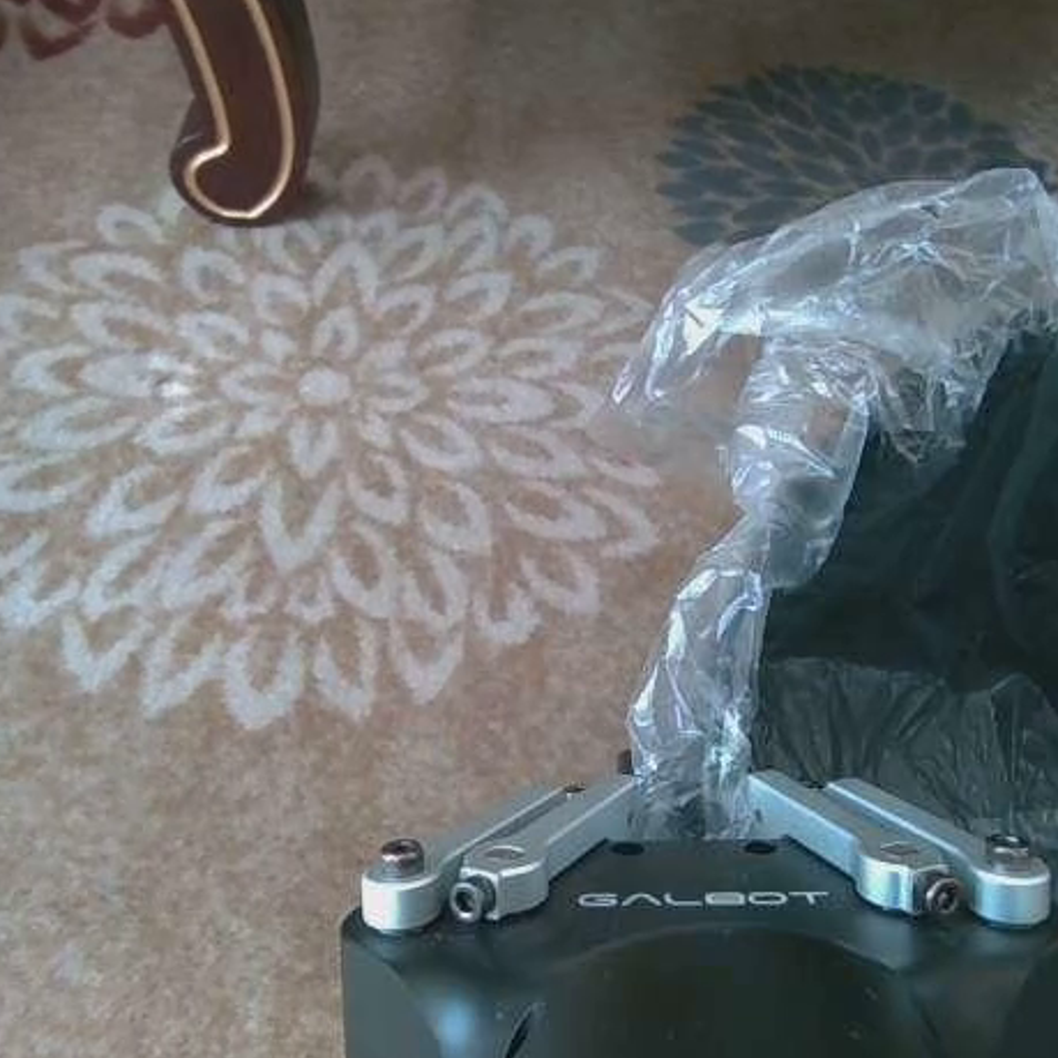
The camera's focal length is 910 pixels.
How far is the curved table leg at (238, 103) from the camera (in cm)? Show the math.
Real size ≈ 7.6 cm
Opposite edges: (190, 107), (317, 99)
Size in the image = √((317 - 190)² + (107 - 99)²) = 127 px
Depth = focal length × real size / size in the image = 910 × 7.6 / 127 = 54.5 cm
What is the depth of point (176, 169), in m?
0.588
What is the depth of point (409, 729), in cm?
46.2
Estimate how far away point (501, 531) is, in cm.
53.0
